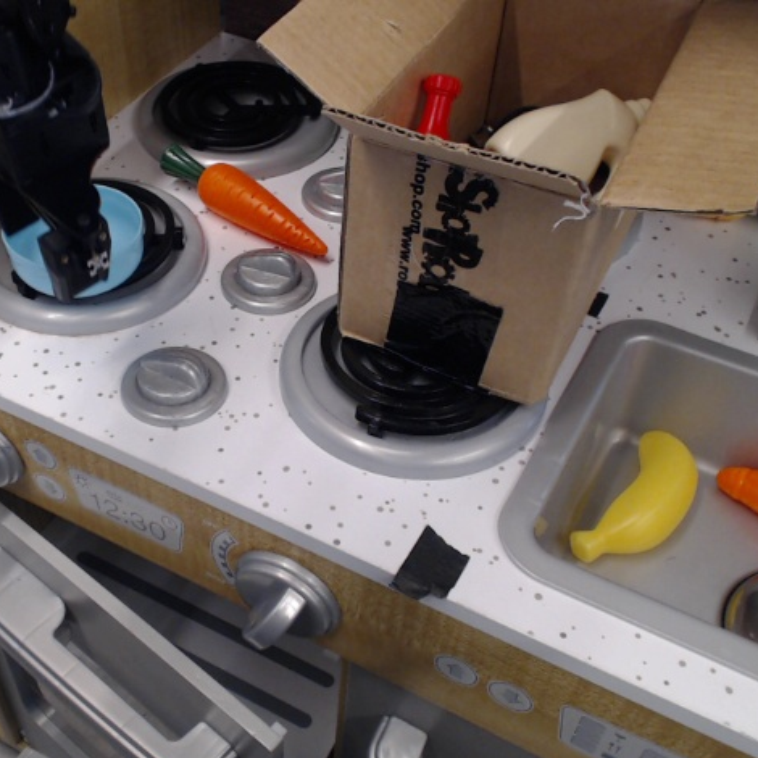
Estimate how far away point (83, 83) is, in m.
0.397
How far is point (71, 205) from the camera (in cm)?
41.5
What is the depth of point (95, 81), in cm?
40.1
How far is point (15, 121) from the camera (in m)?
0.382
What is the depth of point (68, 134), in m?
0.413
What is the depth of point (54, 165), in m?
0.420
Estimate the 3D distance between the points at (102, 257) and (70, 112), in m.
0.062
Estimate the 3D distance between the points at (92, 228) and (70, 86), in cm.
5.7
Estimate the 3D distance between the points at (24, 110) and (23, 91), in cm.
0.7
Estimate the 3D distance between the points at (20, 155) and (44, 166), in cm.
1.6
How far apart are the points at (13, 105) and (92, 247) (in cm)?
6.8
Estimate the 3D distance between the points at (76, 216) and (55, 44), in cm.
7.0
